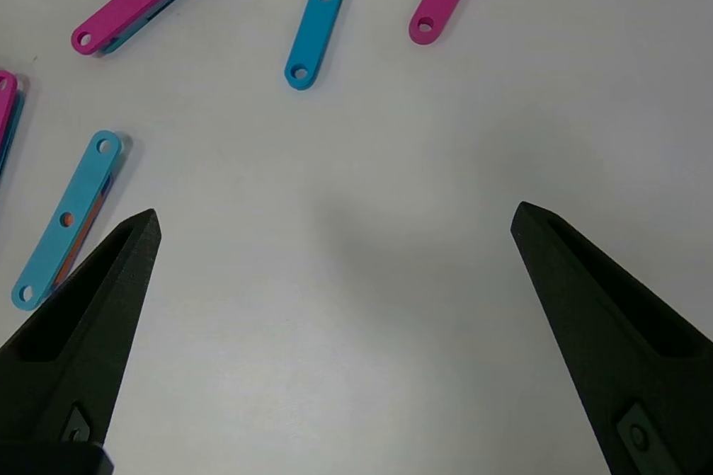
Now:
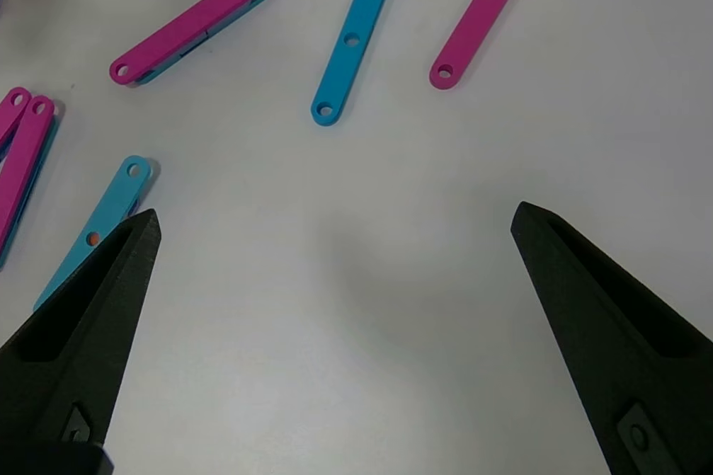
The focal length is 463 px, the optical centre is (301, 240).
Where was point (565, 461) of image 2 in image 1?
[551, 424]
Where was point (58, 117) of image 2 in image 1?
[22, 92]
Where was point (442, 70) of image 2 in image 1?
[422, 23]
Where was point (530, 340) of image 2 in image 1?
[516, 305]
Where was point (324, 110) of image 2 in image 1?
[299, 72]
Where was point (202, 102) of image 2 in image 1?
[171, 70]
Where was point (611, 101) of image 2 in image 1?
[602, 50]
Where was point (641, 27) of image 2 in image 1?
out of view
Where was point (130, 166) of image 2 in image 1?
[100, 142]
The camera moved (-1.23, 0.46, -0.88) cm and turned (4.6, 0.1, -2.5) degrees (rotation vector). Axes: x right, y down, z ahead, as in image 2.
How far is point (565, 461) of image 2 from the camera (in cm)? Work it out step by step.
Same point in image 1: (551, 424)
Lens distortion: small
With the camera's turn undone = (551, 424) rotated by (-4.6, -0.1, 2.5) degrees = (550, 480)
Shift in y = 480 − 461 = 19 px
Pixels from centre = 480 − 240 = 240 px
Depth = (focal length × move down − pixels from centre × move ahead) ÷ shift = (463 × 0.46 − 240 × (-0.88)) ÷ 19 = (212.98 − (-211.2)) ÷ 19 = 424.18 ÷ 19 = 22.3 cm
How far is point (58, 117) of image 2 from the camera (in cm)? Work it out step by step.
Same point in image 1: (22, 92)
Lens distortion: small
With the camera's turn undone = (22, 92) rotated by (-4.6, -0.1, 2.5) degrees = (33, 120)
Shift in x = 33 − 58 = -25 px
Pixels from centre = 33 − 301 = -268 px
Depth = (focal length × move right − pixels from centre × move ahead) ÷ shift = (463 × (-1.23) − (-268) × (-0.88)) ÷ (-25) = (-569.49 − 235.84) ÷ (-25) = -805.33 ÷ (-25) = 32.2 cm
